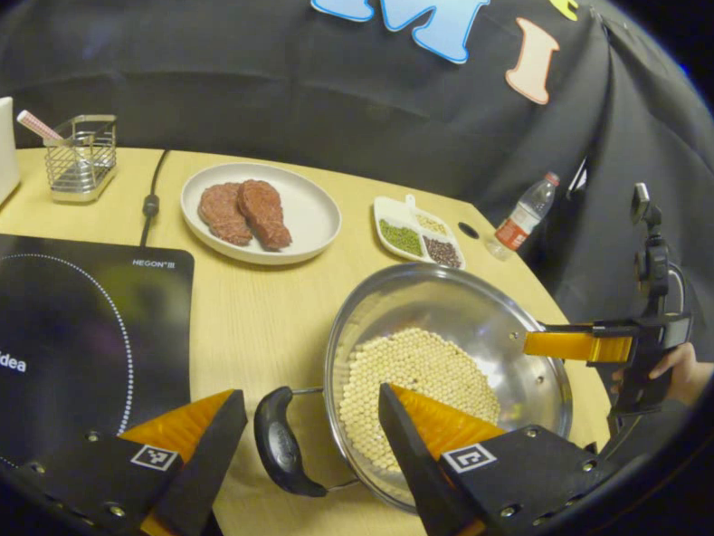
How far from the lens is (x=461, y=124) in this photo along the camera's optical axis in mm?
616

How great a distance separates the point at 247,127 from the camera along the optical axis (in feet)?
1.497

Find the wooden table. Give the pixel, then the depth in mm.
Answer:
[242,309], 263 mm

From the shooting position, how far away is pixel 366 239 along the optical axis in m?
0.439

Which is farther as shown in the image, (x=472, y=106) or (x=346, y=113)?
(x=472, y=106)

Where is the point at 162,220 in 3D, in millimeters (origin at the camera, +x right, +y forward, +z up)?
(-239, 294, 66)

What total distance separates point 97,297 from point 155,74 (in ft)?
1.466

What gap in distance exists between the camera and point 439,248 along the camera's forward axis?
483 millimetres

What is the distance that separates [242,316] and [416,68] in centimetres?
62.0

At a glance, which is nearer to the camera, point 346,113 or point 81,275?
point 81,275

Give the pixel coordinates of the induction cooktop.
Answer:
(52,336)

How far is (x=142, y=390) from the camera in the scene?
0.133 m

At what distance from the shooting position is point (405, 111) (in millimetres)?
546

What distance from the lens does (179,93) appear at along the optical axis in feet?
1.131

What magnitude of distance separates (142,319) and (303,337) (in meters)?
0.151

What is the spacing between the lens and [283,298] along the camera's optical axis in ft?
0.969

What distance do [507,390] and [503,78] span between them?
0.789 m

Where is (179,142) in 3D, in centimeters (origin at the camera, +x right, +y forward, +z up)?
(-32.7, 42.1, 27.0)

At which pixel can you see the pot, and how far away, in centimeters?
(459, 327), 32.7 centimeters

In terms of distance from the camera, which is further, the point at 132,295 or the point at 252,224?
the point at 252,224
